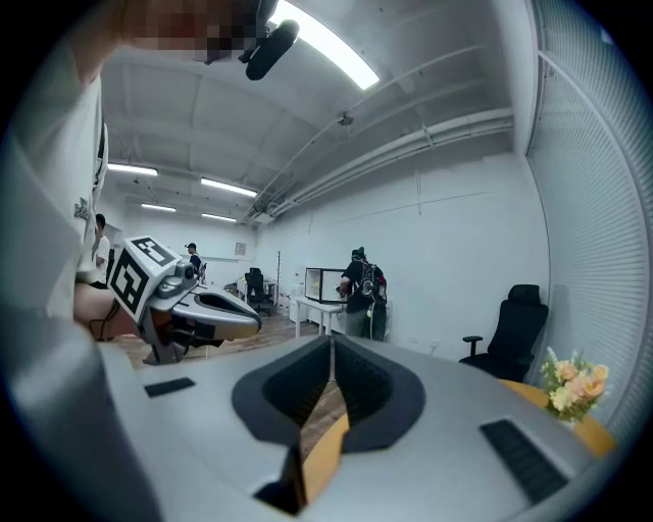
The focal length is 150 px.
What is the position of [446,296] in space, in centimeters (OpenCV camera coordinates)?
(133.3, 43.7, 152.9)

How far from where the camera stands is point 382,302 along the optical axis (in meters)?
1.540

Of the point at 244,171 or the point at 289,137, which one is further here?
the point at 244,171

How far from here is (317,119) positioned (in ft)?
6.775

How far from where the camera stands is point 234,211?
199.47 inches

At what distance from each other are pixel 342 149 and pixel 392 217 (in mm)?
1719

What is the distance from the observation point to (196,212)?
442.8 cm

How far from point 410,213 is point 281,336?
2.878 m

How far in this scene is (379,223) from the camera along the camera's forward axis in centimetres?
229.3

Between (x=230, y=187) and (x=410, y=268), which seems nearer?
(x=410, y=268)

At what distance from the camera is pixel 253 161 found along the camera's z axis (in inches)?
116.19

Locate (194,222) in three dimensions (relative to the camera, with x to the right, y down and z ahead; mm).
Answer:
(-5175, -1358, 4580)

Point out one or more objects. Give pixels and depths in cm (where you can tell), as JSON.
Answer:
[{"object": "office chair", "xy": [508, 329]}, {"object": "person", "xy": [364, 295], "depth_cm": 150.9}]

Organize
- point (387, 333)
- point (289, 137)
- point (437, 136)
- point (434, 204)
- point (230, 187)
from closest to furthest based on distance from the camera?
point (437, 136) → point (434, 204) → point (387, 333) → point (289, 137) → point (230, 187)

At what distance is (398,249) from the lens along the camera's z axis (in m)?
2.036

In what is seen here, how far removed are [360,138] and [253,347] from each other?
3871mm

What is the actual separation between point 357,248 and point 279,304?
9.053ft

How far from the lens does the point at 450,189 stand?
5.051 ft
